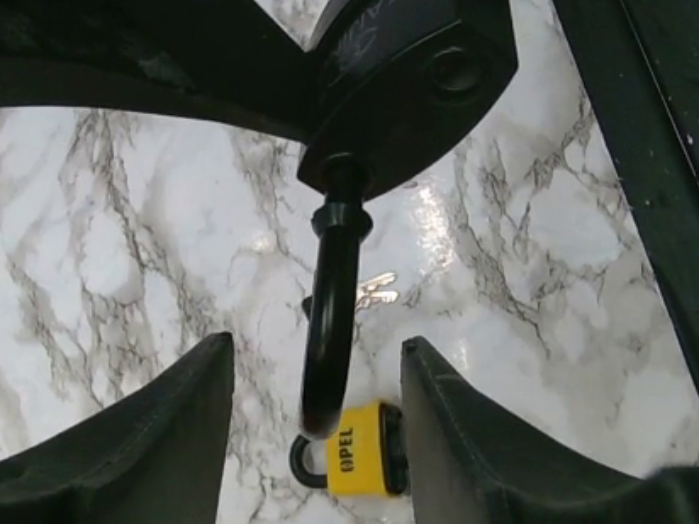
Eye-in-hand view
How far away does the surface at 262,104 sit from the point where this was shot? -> 154 mm
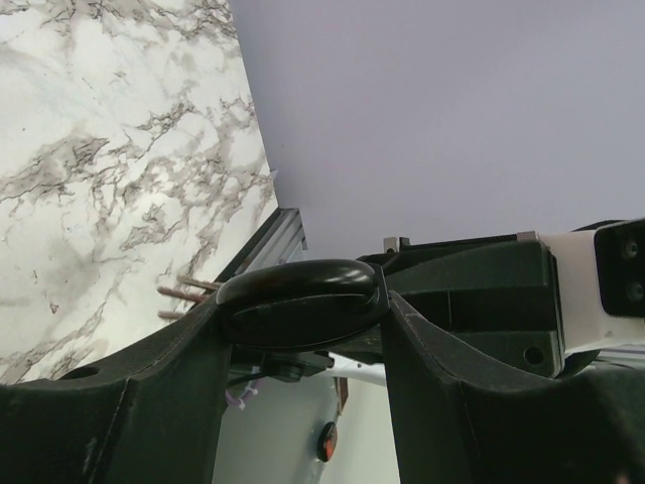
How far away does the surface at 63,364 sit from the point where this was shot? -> 317 mm
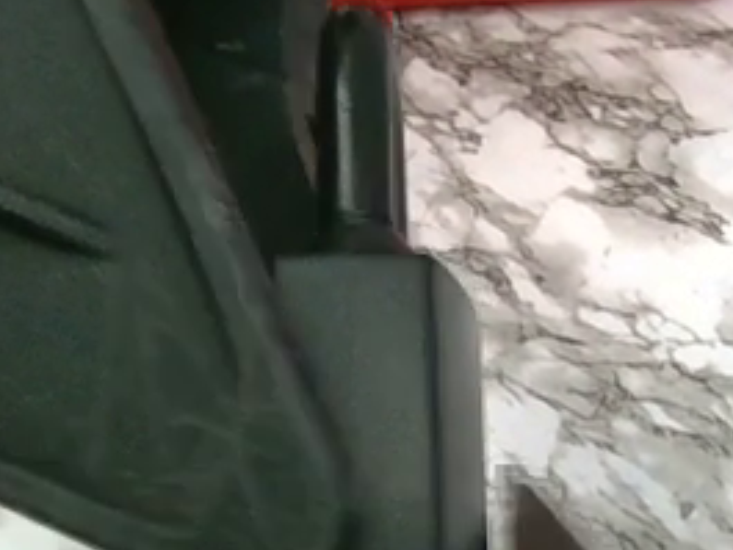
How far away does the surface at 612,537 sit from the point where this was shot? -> 390 mm
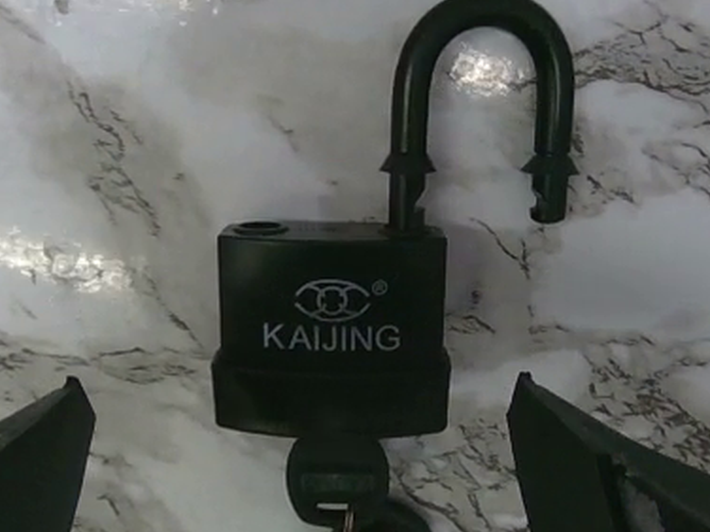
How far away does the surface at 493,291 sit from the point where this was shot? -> 191 mm
